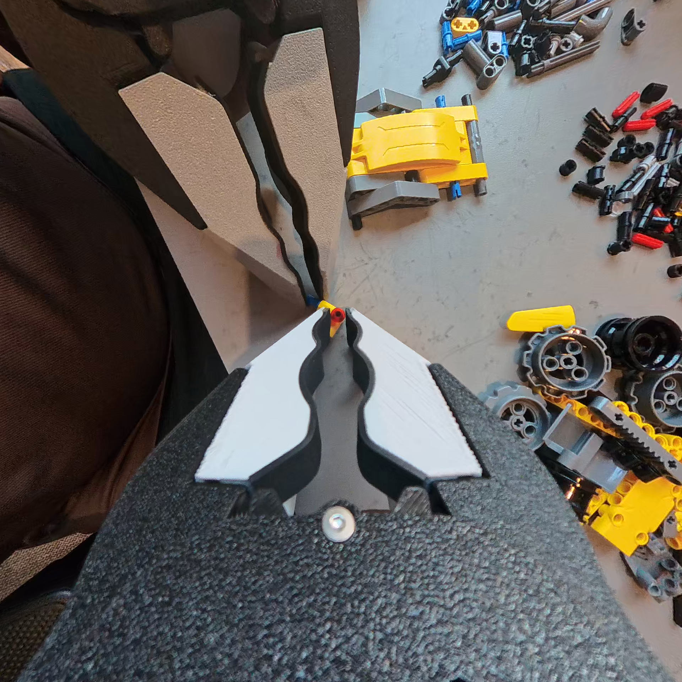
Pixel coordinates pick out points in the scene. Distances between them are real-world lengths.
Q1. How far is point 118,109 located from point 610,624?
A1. ~15.4 centimetres

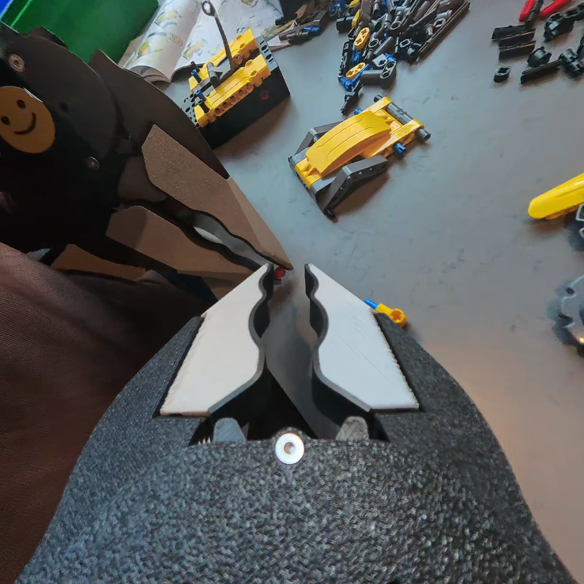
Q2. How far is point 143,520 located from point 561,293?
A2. ~16.5 centimetres

